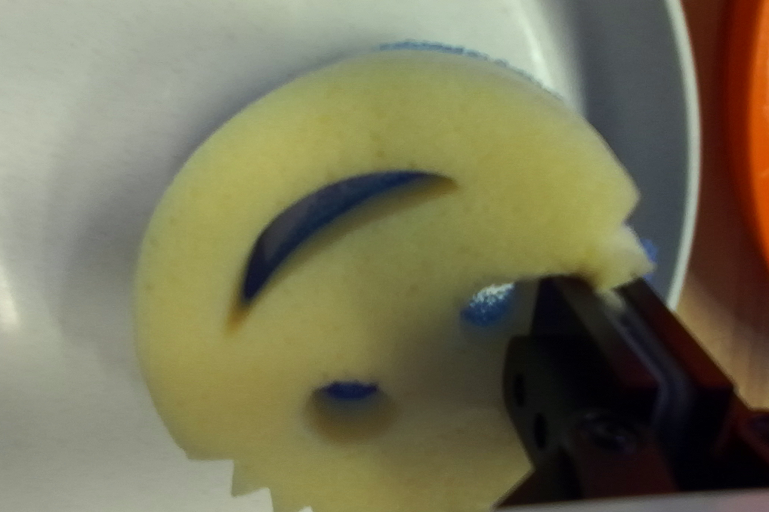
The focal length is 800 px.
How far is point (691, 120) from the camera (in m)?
0.172
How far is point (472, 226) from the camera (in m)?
0.143
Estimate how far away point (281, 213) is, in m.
0.150
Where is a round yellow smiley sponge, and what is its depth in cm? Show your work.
Position in the image: (395, 457)
Endpoints: (248, 491), (506, 67)
Span in the image = sqrt((506 - 248)^2 + (491 - 67)^2) = 496 px
Physical span ≈ 9.8 cm
Depth = focal length * physical span / span in the image = 800 * 9.8 / 496 = 15.8 cm
